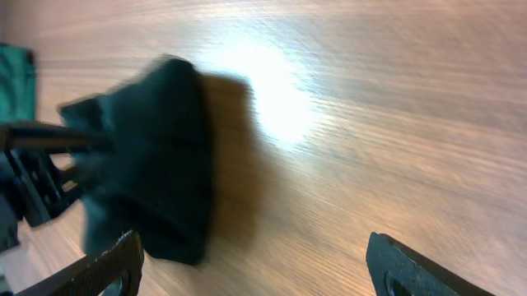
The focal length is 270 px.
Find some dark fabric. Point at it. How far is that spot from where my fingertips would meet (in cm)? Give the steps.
Where the fingertips would meet: pixel (260, 245), depth ≈ 9.5 cm
Dark fabric: pixel (151, 197), depth ≈ 21.7 cm
Ahead = object depth - fingertip depth = 21.7 - 9.5 = 12.2 cm
Right of the fingertips ≈ -8.9 cm
Down from the fingertips ≈ 0.6 cm
Straight-line distance = √(ahead² + right² + down²) = √(12.2² + (-8.9)² + 0.6²) = 15.1 cm
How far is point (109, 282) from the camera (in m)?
0.07
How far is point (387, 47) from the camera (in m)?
0.16
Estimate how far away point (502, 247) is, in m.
0.13
